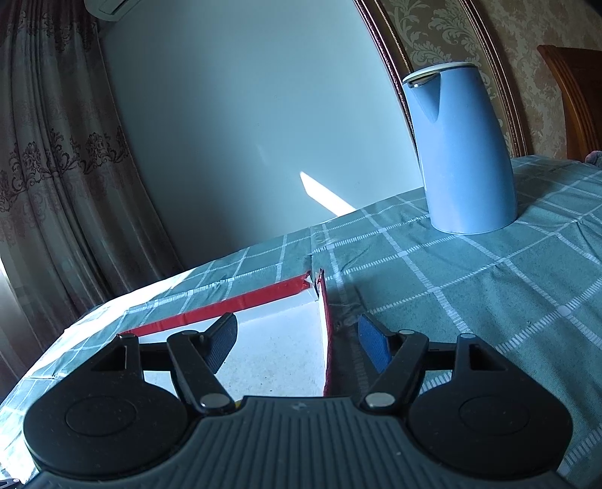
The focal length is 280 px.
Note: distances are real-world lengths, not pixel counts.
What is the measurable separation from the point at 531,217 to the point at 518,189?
134mm

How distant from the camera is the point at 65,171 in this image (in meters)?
0.800

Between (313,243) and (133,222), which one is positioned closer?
(313,243)

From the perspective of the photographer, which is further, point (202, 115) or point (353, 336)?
point (202, 115)

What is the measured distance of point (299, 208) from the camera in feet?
3.561

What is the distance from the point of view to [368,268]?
34.4 centimetres

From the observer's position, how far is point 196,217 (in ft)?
4.007

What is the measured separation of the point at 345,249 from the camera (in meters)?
0.422

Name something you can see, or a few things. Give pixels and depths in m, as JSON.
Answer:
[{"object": "blue kettle", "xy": [465, 151], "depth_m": 0.286}]

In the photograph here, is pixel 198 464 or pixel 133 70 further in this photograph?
pixel 133 70

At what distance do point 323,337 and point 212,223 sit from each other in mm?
1064

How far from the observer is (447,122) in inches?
11.14

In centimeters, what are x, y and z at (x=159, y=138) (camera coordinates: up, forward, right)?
(52.1, 111.4, -64.3)

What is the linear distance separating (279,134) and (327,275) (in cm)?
78.4

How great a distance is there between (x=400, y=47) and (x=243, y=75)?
1.949 feet

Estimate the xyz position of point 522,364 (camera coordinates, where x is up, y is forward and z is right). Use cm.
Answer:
(-7.6, 13.2, 15.0)

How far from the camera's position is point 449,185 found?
320 mm

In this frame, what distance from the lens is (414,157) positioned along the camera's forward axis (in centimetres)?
86.8
